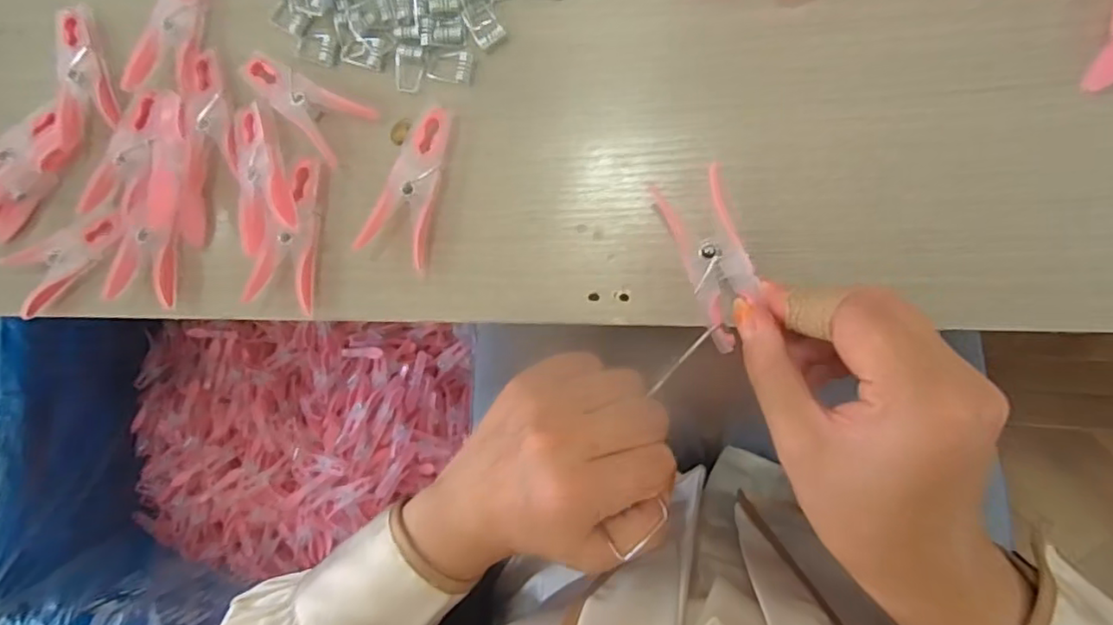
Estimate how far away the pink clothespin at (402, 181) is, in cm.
29.9
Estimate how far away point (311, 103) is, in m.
0.302
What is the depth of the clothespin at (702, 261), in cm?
25.9
